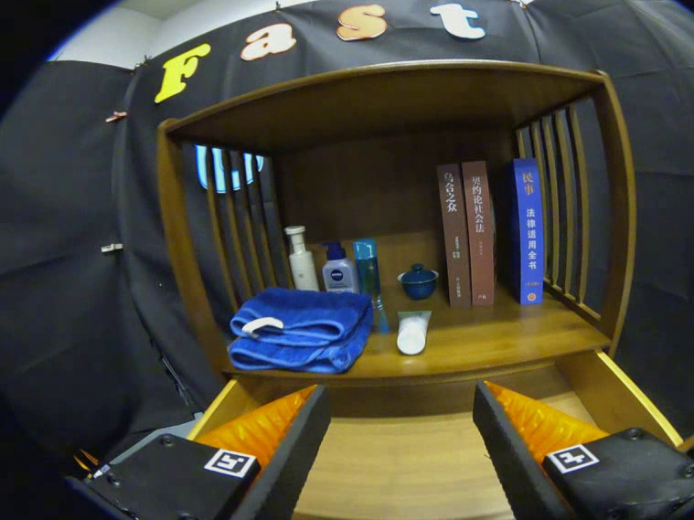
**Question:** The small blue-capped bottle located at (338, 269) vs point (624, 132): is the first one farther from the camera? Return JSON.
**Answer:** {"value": true}

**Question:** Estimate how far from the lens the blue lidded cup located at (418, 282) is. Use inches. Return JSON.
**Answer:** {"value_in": 20.4}

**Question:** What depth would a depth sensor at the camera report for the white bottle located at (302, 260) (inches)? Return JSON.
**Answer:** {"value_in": 21.4}

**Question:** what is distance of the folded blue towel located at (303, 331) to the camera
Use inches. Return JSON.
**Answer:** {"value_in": 14.6}

